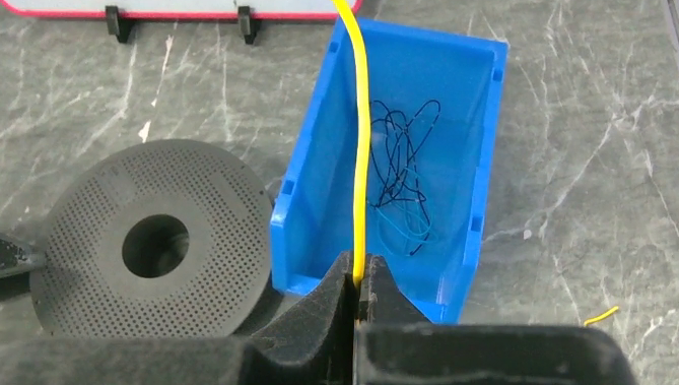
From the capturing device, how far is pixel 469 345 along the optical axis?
0.104ft

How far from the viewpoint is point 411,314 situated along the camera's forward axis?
0.089 m

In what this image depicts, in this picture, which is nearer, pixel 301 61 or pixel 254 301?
pixel 254 301

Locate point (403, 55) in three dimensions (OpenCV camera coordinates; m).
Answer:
(0.059, -0.126, 0.406)

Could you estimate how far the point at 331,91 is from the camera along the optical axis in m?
0.385

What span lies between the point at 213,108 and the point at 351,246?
0.734 ft

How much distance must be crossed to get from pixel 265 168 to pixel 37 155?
0.806 feet

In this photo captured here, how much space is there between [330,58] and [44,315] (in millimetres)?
305

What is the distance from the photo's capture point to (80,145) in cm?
50.0

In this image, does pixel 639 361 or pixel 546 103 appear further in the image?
pixel 546 103

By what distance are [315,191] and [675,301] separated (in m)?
0.352

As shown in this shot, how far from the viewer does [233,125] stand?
1.623 feet

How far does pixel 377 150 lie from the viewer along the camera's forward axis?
1.516 ft

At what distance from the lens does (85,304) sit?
359mm

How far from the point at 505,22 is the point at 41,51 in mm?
555

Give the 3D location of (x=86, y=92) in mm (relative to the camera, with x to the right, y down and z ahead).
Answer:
(-283, -112, 527)

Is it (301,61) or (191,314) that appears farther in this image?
(301,61)

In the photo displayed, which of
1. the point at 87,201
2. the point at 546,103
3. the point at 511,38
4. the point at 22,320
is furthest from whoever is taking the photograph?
the point at 511,38

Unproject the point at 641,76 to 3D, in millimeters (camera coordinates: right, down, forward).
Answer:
(351, -135, 482)

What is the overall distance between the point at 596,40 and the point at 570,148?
15.9cm

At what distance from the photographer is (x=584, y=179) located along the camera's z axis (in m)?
0.436

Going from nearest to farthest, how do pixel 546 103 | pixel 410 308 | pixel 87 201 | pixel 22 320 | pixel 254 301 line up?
pixel 410 308, pixel 254 301, pixel 87 201, pixel 22 320, pixel 546 103

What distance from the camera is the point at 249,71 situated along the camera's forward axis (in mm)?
523
